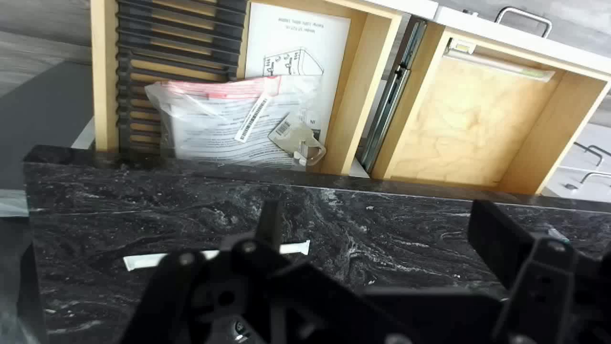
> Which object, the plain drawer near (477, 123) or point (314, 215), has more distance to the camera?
The plain drawer near (477, 123) is the more distant one.
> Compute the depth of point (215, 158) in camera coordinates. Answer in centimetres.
Approximately 53.0cm.
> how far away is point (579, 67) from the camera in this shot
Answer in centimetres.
Roughly 54.6cm from the viewpoint.
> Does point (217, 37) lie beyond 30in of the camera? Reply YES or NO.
NO
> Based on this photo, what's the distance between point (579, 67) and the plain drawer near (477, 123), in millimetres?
roughly 169mm
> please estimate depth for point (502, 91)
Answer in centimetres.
63.5cm from the camera.
